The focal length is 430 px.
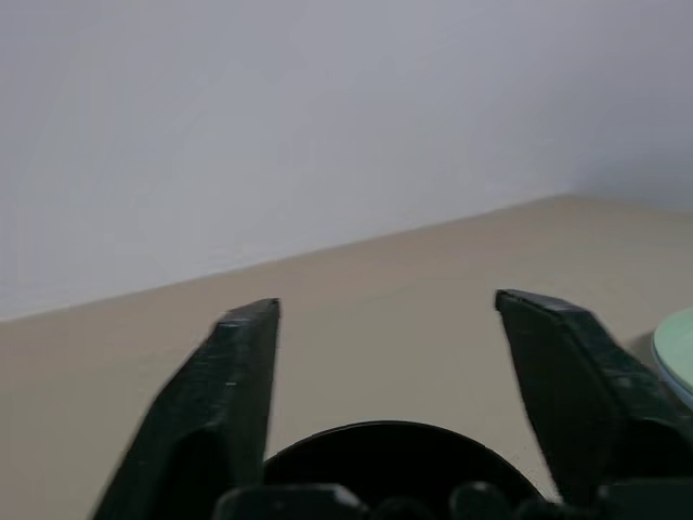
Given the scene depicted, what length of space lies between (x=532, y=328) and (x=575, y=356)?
0.052ft

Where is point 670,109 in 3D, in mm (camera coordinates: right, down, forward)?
(674, -322, 884)

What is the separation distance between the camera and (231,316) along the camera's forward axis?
8.2 cm

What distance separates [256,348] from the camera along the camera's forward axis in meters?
0.076

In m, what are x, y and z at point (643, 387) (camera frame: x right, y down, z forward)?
(0.043, 0.018, 0.062)

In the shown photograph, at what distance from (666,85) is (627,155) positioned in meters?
0.160

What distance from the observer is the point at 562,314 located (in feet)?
0.253

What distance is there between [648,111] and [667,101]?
5.2 centimetres

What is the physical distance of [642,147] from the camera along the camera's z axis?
886 millimetres

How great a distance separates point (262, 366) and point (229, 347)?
1.1 centimetres

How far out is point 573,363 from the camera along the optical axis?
70mm

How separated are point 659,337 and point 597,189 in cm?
67.1

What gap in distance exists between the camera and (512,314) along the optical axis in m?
0.096

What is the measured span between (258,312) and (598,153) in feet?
3.162

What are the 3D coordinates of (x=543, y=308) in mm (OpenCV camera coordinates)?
(38, 9, 82)

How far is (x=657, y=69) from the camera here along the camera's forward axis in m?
0.856

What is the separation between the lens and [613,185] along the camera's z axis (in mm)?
890

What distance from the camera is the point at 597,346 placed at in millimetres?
69
